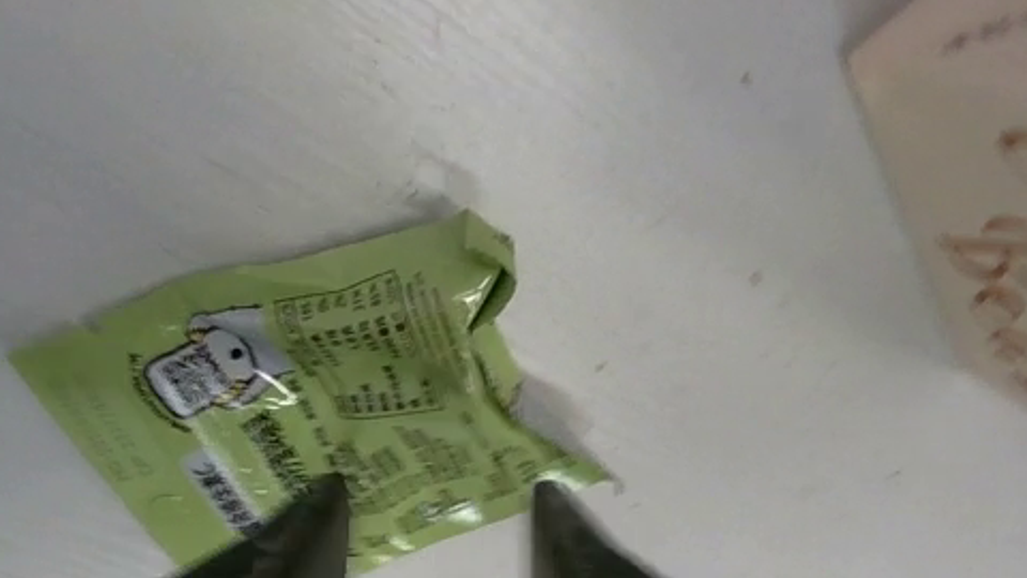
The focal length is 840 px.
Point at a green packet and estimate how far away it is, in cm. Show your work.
Location: (358, 360)
Edges: (111, 483), (501, 339)
Size in pixels = sqrt((501 - 111)^2 + (483 - 339)^2) = 416 px
True size ≈ 8.7 cm
Distance = focal length * true size / size in pixels = 840 * 8.7 / 416 = 17.6 cm
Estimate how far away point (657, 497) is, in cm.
22.8
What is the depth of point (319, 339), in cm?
16.8
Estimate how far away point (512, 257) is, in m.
0.164
